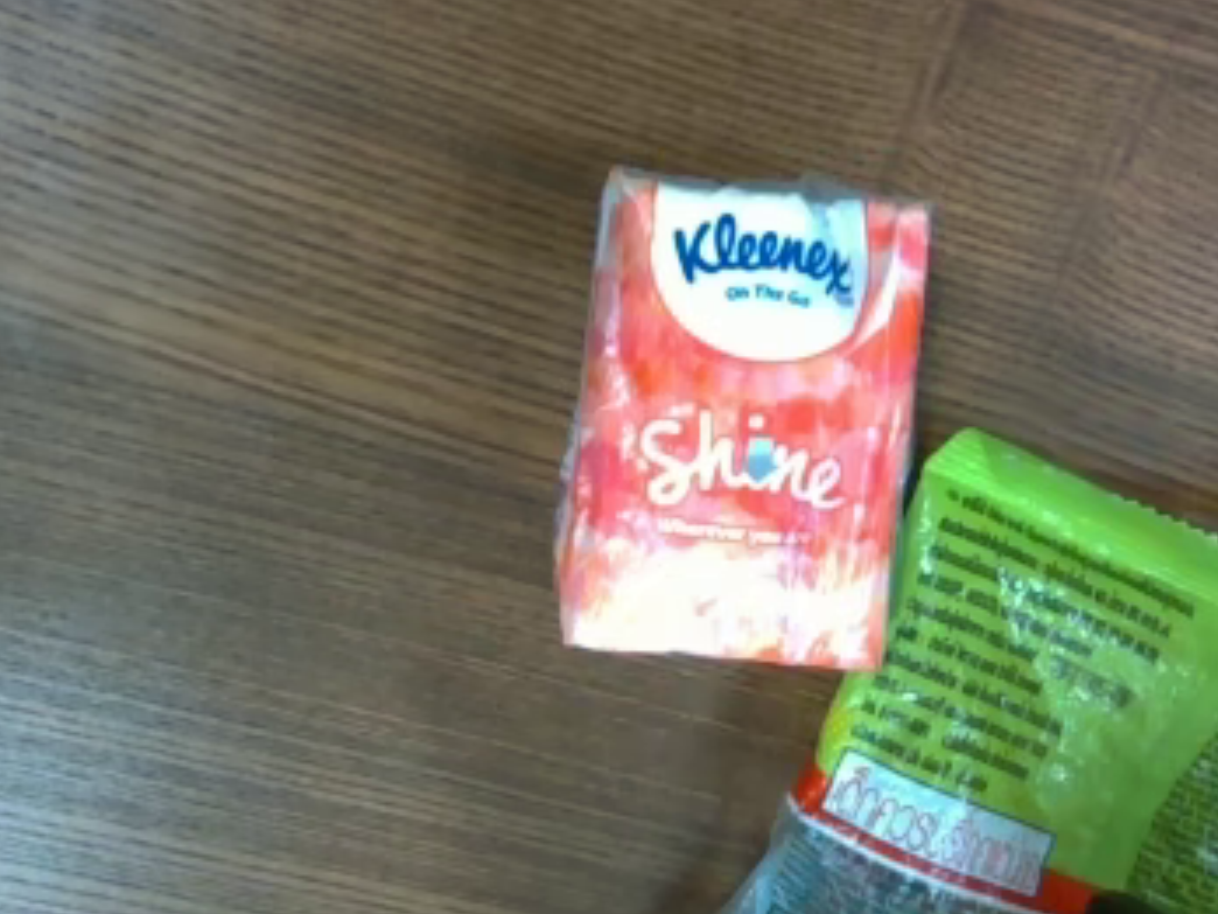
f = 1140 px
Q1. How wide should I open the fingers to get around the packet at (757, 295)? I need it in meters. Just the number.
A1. 0.051

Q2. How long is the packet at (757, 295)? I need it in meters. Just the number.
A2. 0.073

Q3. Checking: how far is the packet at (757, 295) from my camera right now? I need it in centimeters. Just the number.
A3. 17.0

